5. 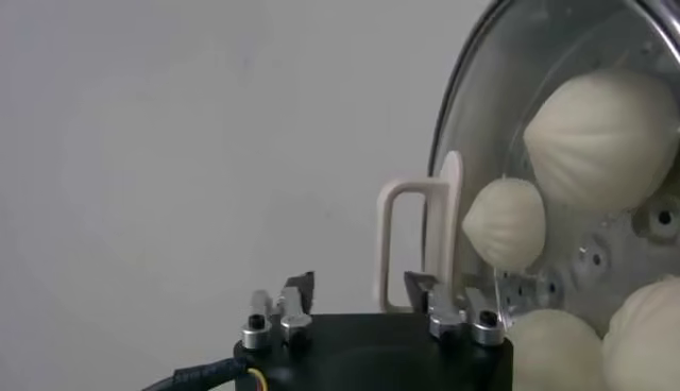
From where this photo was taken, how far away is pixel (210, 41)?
512 mm
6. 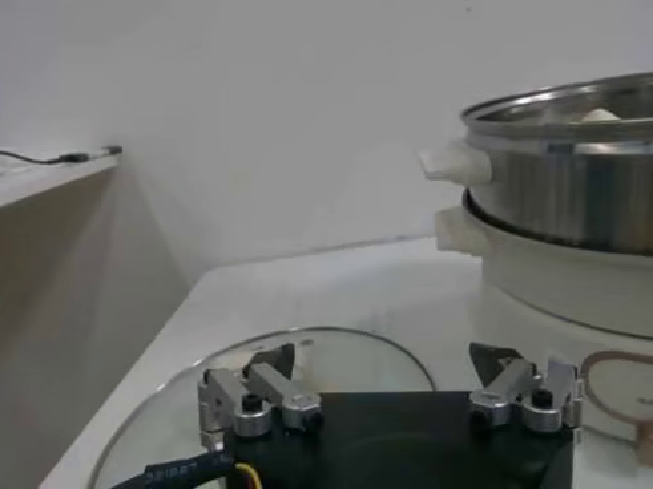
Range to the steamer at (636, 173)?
215 mm
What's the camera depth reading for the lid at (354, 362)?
428 mm
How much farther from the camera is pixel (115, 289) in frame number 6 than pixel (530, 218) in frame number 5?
525 mm
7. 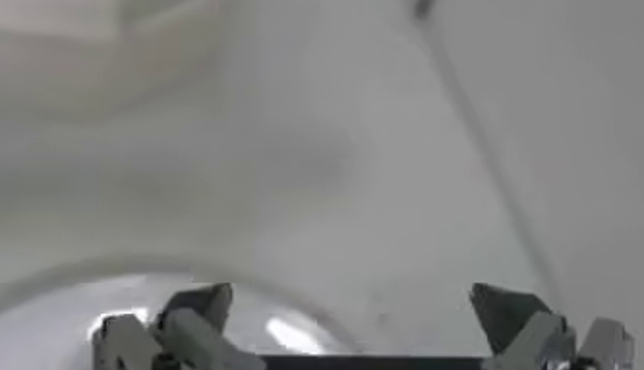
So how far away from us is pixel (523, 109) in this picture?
436 mm
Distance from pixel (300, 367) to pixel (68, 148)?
234 mm
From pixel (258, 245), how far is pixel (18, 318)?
124 mm
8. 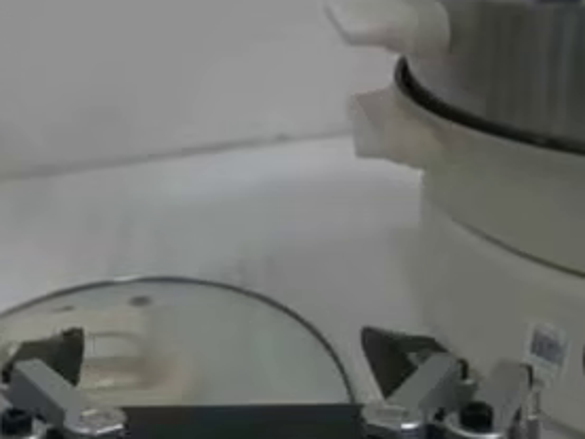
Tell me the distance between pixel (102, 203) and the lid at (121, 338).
307 mm
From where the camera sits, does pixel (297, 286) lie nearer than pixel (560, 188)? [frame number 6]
no
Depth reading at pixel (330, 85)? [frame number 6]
641 mm
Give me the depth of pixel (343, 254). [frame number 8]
516 mm
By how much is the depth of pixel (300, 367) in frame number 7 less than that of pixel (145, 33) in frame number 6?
478 mm
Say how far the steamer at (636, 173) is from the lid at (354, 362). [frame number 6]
294 mm
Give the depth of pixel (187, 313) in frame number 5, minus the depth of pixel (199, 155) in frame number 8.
-121 mm
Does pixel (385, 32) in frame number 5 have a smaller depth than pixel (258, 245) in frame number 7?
no
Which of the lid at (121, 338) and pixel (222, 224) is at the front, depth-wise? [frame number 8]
the lid at (121, 338)
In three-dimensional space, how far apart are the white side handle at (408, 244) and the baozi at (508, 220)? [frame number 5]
303 mm
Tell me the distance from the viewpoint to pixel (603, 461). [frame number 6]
276 mm
